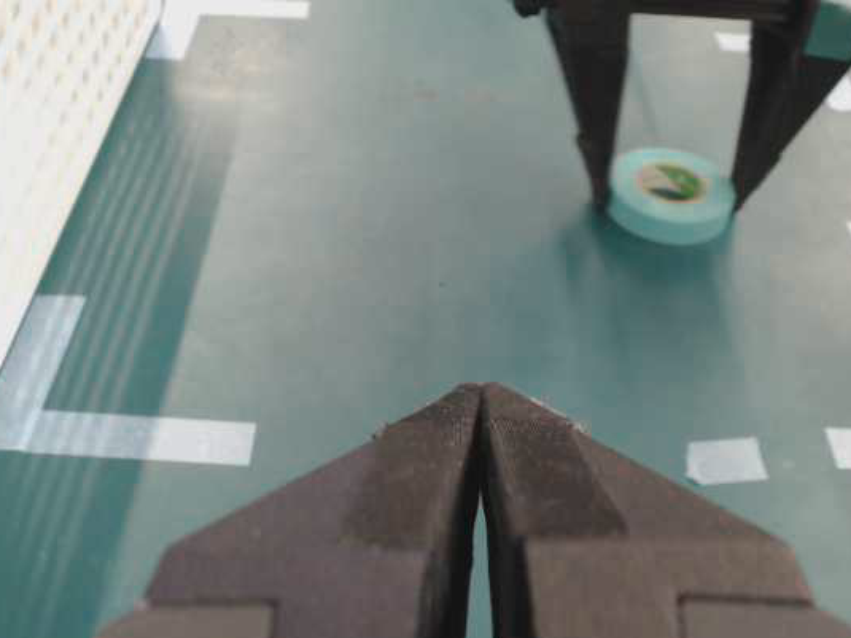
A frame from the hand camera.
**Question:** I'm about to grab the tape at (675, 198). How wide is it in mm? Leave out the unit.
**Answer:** 48

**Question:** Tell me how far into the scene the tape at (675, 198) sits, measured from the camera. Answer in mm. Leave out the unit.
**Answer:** 399

